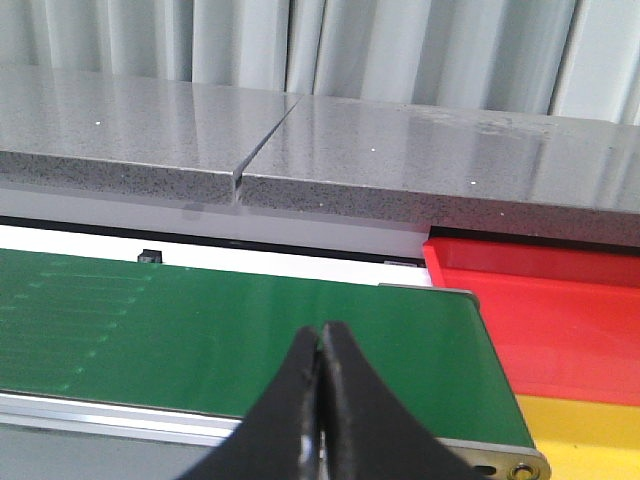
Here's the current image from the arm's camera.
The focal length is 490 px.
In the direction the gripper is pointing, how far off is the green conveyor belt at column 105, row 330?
Approx. 0.172 m

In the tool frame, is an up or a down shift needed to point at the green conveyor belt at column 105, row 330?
Down

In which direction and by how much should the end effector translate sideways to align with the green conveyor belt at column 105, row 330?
Left by 0.138 m

